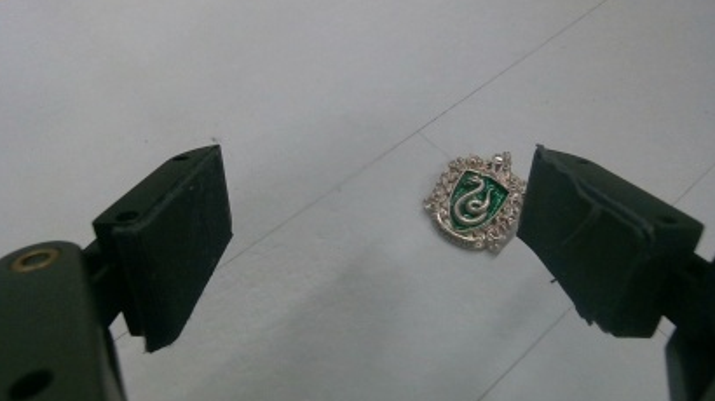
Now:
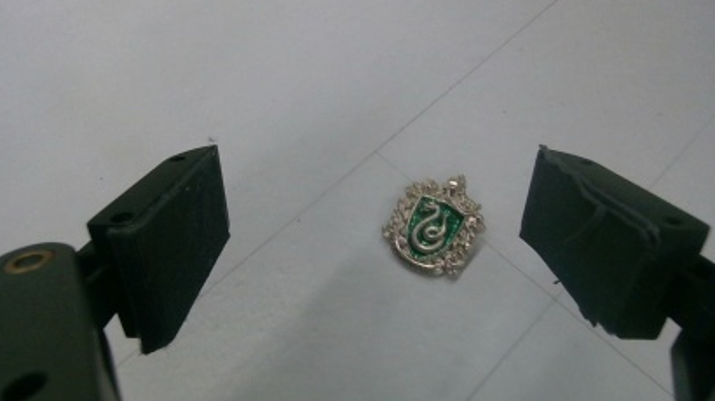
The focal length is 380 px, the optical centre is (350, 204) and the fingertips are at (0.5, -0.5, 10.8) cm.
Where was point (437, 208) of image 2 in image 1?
[481, 182]
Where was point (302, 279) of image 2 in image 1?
[340, 245]
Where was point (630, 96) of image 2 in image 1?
[676, 94]
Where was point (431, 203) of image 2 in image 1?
[475, 176]
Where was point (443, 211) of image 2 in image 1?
[487, 185]
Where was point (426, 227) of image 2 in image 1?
[469, 200]
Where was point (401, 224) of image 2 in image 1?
[444, 196]
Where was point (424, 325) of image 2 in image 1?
[463, 295]
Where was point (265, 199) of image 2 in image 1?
[306, 168]
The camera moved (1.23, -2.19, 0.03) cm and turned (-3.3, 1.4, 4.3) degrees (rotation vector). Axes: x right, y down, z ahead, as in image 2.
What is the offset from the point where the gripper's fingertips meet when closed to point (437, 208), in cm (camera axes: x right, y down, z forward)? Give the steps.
In image 1: (481, 182)
Lens distortion: small
Corrected for the turn = (481, 182) rotated by (3.3, -1.4, -4.3) degrees = (469, 151)
Shift in y = 151 - 208 = -57 px
Pixels from centre = 151 - 204 = -53 px
Depth = (focal length * move down - pixels from centre * move ahead) / shift = (380 * (-2.19) - (-53) * 0.03) / (-57) = (-832.2 - (-1.59)) / (-57) = -830.61 / (-57) = 14.6 cm
Right of the camera = (x - centre x) * depth / focal length = (437 - 350) * 14.6 / 380 = 3.3 cm
Down from the camera = (y - centre y) * depth / focal length = (208 - 204) * 14.6 / 380 = 0.2 cm
Offset = (right, down, depth) - fingertips = (3.3, 0.2, 14.6) - (0.5, -0.5, 10.8) = (2.8, 0.7, 3.8) cm
Between the fingers? no
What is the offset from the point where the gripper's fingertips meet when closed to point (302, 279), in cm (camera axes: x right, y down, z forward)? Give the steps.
In image 1: (340, 245)
Lens distortion: small
Corrected for the turn = (340, 245) rotated by (3.3, -1.4, -4.3) degrees = (333, 224)
Shift in y = 224 - 279 = -55 px
Pixels from centre = 224 - 204 = 20 px
Depth = (focal length * move down - pixels from centre * move ahead) / shift = (380 * (-2.19) - 20 * 0.03) / (-55) = (-832.2 - 0.6) / (-55) = -832.8 / (-55) = 15.1 cm
Right of the camera = (x - centre x) * depth / focal length = (302 - 350) * 15.1 / 380 = -1.9 cm
Down from the camera = (y - centre y) * depth / focal length = (279 - 204) * 15.1 / 380 = 3.0 cm
Offset = (right, down, depth) - fingertips = (-1.9, 3.0, 15.1) - (0.5, -0.5, 10.8) = (-2.4, 3.5, 4.3) cm
Between the fingers? no
